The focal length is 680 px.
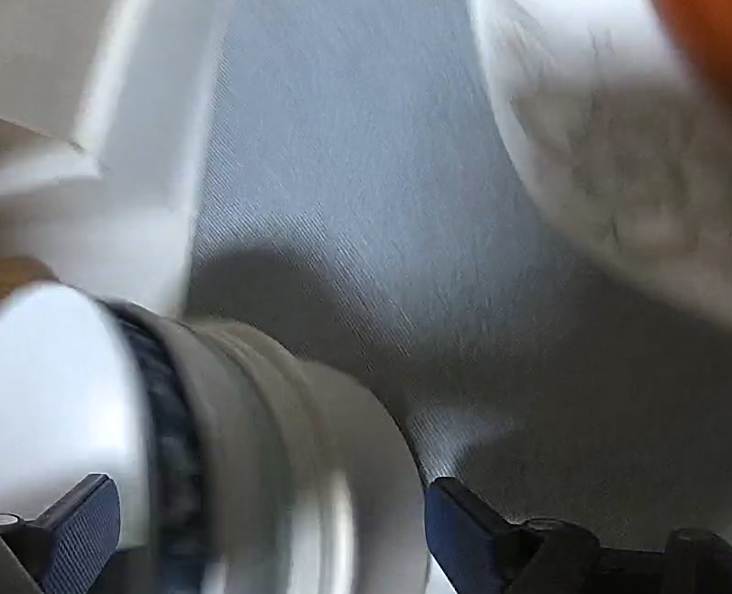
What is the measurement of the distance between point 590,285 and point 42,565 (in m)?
0.140

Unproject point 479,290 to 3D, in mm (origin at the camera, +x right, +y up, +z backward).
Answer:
(32, 2, -190)

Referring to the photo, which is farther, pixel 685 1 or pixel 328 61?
pixel 328 61

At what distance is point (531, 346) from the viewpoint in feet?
0.579

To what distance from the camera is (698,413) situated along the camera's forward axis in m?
0.144

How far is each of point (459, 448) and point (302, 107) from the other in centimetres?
13.8

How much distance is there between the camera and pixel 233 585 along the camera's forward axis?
114 millimetres

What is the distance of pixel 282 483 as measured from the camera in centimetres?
13.2

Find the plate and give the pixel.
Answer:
(614,170)

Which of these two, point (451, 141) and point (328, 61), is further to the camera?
point (328, 61)

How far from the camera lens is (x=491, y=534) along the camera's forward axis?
0.097 metres

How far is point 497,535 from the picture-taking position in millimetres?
95

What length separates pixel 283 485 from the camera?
0.433ft

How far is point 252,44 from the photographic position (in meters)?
0.269

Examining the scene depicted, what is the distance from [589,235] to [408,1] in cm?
13.4

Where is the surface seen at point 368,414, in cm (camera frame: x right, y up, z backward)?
(0.1, -3.2, -18.4)

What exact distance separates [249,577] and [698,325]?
0.375 ft

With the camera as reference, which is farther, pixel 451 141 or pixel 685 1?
pixel 451 141
